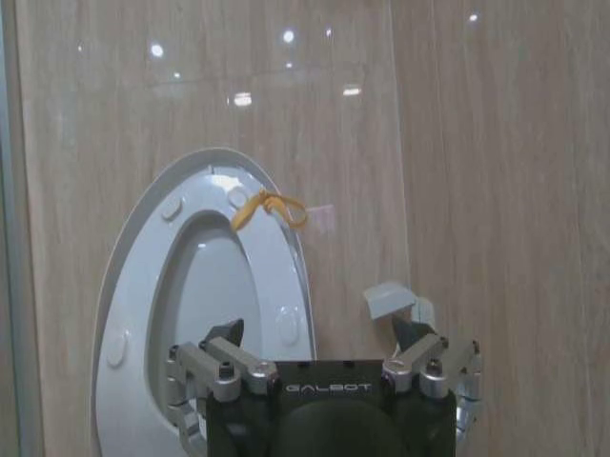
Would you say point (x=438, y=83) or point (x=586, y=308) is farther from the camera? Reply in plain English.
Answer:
That would be point (x=438, y=83).
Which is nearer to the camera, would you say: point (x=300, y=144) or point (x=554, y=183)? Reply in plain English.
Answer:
Point (x=554, y=183), it seems.
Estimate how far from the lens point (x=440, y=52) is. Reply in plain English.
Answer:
Looks like 64.2 cm.
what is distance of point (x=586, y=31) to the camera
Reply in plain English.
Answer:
Roughly 33.6 cm.
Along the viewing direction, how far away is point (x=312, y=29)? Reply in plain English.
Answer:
89.6 cm.
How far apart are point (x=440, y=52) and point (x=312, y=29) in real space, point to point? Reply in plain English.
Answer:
Best guess: 40.1 cm.
